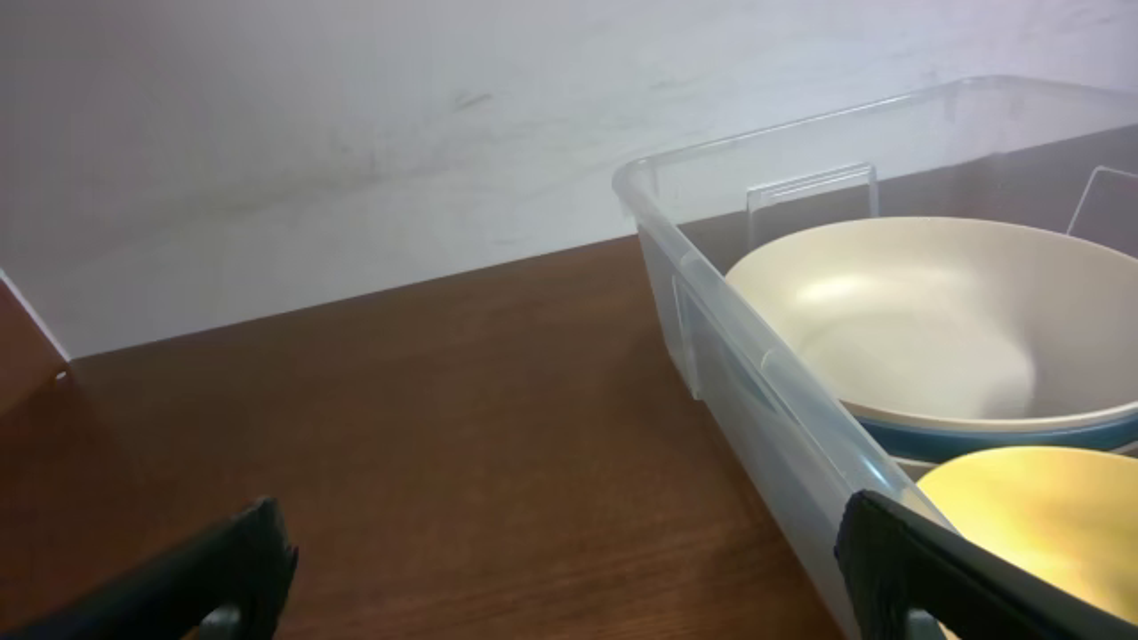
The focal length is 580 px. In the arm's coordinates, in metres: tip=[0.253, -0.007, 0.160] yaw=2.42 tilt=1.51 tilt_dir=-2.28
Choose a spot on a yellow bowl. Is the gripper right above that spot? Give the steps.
Yellow bowl: at (1037, 500)
Where the gripper would land: below the picture
Error right in the picture: about 0.153 m
Error up in the picture: about 0.084 m
Picture right, in the arm's axes = (cos(yaw), sin(yaw)) = (cos(2.42), sin(2.42)) = (-0.751, 0.661)
Picture up, in the arm's axes = (-sin(yaw), cos(yaw)) = (-0.661, -0.751)
Move = error right * picture right + error up * picture up = 0.153 * (-0.751, 0.661) + 0.084 * (-0.661, -0.751) = (-0.170, 0.038) m
Goal = tip + move = (0.253, -0.007) + (-0.170, 0.038) = (0.083, 0.031) m
Distance to move = sqrt((-0.170)^2 + 0.038^2) = 0.174 m
Lined up (within 0.02 m)? 0.174 >= 0.02, so no
